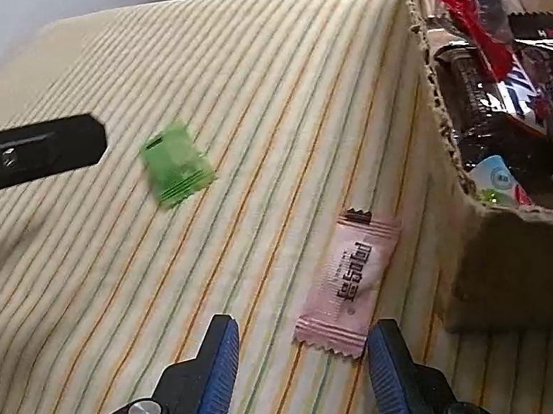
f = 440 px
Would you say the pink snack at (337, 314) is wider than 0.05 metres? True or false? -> false
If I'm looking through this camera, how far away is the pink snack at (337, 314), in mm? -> 131 millimetres
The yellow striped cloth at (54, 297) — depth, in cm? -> 15.7 centimetres
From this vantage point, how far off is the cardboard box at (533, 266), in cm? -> 8.2 centimetres
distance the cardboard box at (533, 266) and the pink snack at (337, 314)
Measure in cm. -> 6.5 centimetres
